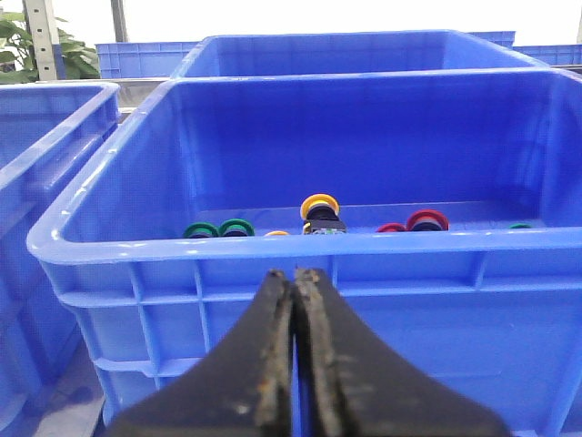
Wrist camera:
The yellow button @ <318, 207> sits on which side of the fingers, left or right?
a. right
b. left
a
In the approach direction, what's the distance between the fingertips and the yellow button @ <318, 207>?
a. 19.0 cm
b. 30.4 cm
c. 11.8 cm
b
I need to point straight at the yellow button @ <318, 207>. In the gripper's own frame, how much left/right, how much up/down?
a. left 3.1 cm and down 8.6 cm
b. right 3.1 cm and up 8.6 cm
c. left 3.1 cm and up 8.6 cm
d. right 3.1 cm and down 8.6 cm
d
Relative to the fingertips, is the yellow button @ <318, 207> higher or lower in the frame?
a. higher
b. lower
a
